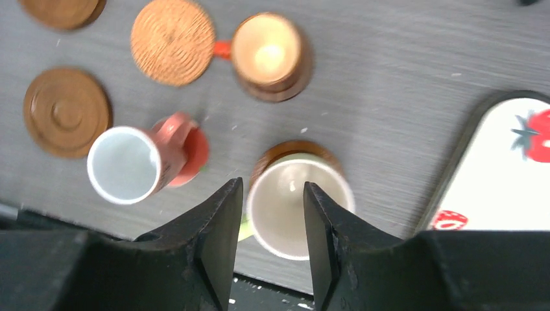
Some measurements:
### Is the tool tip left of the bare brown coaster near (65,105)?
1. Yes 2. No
2

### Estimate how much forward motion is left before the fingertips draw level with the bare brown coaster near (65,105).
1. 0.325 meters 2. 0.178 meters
2

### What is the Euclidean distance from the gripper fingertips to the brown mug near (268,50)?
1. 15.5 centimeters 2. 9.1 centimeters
1

